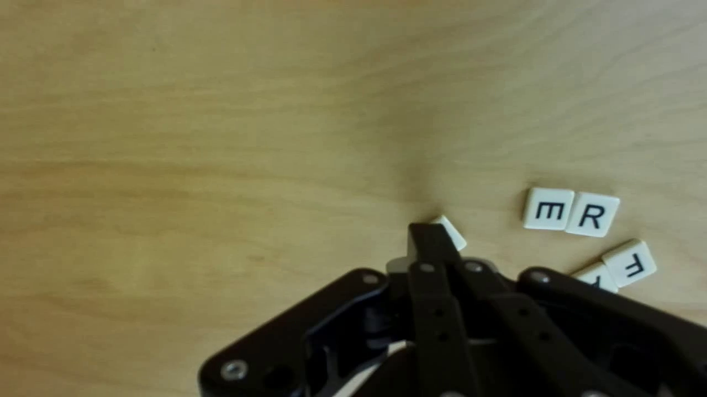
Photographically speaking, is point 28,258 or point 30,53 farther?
point 28,258

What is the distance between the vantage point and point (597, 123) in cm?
16.5

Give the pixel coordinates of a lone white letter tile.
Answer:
[453,234]

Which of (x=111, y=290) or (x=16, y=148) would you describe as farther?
(x=111, y=290)

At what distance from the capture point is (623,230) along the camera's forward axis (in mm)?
184

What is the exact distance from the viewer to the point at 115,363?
220mm

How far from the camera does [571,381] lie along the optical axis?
74 millimetres

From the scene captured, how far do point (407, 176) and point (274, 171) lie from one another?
0.057m

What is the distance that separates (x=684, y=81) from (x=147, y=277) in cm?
24.8

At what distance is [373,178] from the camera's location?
0.578 feet

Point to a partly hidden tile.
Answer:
(598,277)

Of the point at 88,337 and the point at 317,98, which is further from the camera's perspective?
the point at 88,337

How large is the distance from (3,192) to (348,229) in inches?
6.15

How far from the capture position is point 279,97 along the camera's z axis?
163 millimetres

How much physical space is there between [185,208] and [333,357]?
11.3cm

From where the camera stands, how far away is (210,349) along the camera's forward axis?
215 mm

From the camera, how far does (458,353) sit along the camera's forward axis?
0.082m

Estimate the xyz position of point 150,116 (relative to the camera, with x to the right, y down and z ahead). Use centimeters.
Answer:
(-8.5, -3.5, 16.8)

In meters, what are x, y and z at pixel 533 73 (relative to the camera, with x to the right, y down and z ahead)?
(0.069, -0.050, 0.158)
